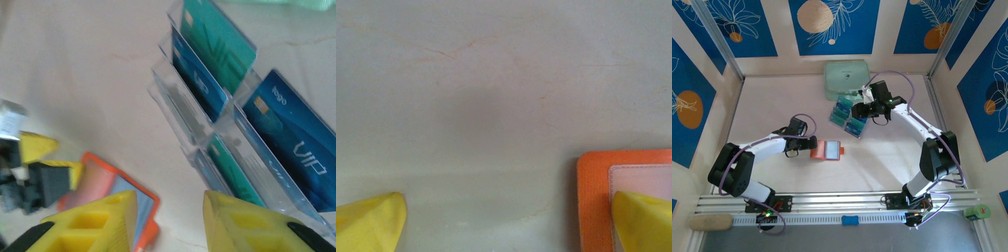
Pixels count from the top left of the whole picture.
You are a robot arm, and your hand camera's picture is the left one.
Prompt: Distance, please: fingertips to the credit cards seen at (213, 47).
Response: about 0.121 m

